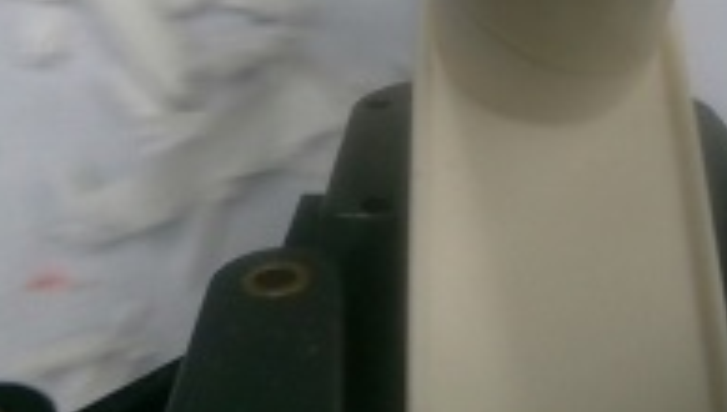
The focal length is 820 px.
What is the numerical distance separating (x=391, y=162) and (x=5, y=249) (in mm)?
75

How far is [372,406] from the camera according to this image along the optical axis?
79 mm

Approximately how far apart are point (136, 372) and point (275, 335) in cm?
7.1

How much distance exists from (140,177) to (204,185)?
1.1 cm

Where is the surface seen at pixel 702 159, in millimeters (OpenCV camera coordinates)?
(38, -5, 86)

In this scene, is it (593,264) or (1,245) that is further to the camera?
(1,245)

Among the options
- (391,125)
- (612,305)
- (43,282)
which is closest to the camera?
(612,305)

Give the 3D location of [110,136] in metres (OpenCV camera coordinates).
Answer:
(-0.043, -0.012, 0.147)

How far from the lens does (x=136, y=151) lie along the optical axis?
0.481ft

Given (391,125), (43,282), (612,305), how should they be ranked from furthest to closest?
(43,282) > (391,125) > (612,305)

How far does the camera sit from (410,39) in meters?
0.172

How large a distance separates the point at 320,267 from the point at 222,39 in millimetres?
94

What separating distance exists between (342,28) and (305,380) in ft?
0.382

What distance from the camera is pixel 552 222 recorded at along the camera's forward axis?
8.0 centimetres

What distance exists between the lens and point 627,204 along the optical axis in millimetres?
80

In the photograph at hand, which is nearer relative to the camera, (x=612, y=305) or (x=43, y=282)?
(x=612, y=305)

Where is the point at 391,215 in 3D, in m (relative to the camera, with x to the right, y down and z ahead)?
(0.003, 0.001, 0.085)

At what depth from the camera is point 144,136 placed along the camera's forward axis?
0.148 m

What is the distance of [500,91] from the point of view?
87 millimetres

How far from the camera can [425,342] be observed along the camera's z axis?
0.075m

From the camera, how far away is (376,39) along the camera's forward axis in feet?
0.555

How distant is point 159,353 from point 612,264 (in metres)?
0.082
